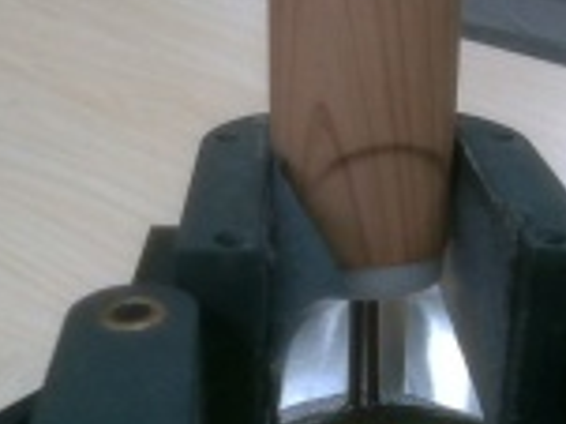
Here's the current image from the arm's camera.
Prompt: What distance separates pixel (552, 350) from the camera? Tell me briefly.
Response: Depth: 3.1 inches.

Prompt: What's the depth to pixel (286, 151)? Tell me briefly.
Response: About 3.8 inches.

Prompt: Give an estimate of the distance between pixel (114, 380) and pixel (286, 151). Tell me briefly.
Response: Approximately 1.7 inches.

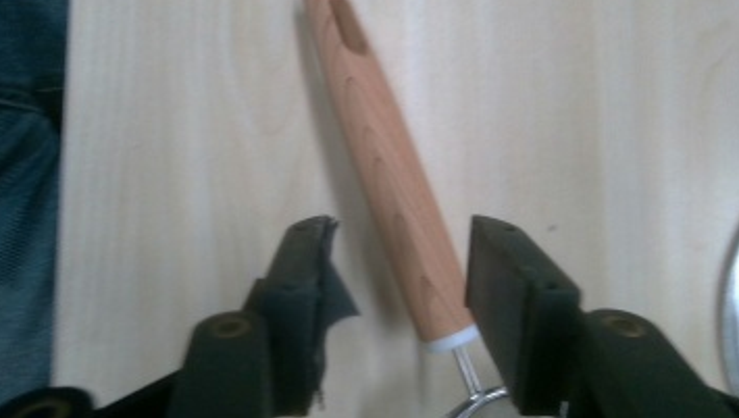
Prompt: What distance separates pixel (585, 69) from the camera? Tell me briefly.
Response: Depth: 7.3 inches.

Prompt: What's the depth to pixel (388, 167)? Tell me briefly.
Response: About 5.6 inches.

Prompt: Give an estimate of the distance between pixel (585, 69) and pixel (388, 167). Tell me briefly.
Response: Approximately 4.0 inches.

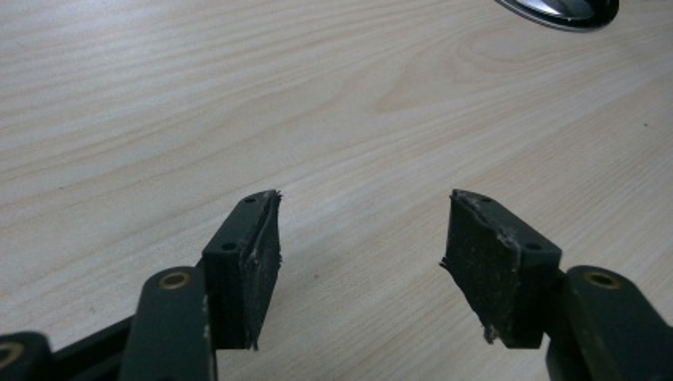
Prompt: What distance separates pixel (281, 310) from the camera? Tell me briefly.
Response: Depth: 4.9 inches.

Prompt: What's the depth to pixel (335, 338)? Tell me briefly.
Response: About 4.9 inches.

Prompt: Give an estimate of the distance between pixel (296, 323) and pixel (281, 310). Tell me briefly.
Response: Approximately 0.3 inches.

